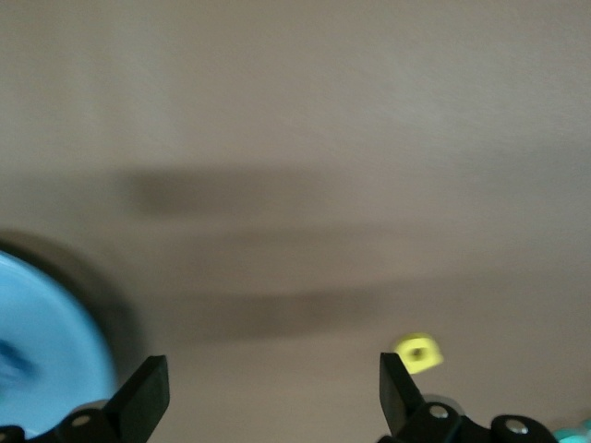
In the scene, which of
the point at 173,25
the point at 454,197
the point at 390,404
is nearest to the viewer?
the point at 390,404

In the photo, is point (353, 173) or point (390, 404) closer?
point (390, 404)

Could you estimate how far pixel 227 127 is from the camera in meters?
0.21

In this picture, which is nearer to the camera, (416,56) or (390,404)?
(390,404)

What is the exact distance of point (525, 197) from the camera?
0.22 meters

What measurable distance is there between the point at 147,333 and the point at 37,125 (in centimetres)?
14.7

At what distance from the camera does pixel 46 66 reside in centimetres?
20.6

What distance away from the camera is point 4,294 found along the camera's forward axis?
0.23 m

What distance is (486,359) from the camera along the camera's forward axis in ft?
0.81

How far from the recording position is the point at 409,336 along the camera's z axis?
0.24 metres

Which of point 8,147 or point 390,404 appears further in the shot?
point 8,147

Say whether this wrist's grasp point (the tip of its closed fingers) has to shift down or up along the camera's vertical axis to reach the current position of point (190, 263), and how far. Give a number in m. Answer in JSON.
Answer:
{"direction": "up", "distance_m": 0.038}

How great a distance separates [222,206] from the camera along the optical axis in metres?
0.22

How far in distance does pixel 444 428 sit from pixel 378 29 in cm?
19.6

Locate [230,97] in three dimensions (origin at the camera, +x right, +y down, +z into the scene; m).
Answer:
(-0.040, -0.075, 0.209)

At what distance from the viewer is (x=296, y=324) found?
9.52 inches

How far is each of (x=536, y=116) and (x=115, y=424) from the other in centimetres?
25.5

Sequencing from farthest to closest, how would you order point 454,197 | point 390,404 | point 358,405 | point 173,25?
point 358,405 → point 454,197 → point 173,25 → point 390,404

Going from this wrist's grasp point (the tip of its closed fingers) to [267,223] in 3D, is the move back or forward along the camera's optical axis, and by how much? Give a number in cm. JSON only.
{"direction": "forward", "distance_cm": 6.2}

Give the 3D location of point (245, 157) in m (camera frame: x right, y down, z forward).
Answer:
(-0.032, -0.041, 0.217)

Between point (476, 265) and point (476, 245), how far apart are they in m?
0.01

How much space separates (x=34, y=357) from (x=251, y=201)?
18.5 centimetres

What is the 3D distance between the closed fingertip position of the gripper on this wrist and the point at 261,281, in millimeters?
76

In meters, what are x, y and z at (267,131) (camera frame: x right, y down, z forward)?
(-0.019, -0.056, 0.214)

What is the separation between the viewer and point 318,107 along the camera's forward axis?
21.0cm

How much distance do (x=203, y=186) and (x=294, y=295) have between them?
91mm

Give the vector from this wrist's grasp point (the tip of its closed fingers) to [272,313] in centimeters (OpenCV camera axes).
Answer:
(-0.7, -0.3, 7.6)
